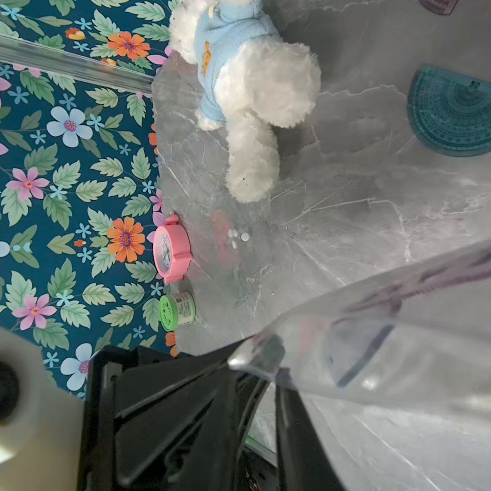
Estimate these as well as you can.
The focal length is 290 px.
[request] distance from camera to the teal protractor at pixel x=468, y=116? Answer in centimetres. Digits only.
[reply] 23.9
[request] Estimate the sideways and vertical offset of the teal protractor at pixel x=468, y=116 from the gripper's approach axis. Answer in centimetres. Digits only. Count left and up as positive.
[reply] -17.7, 5.4
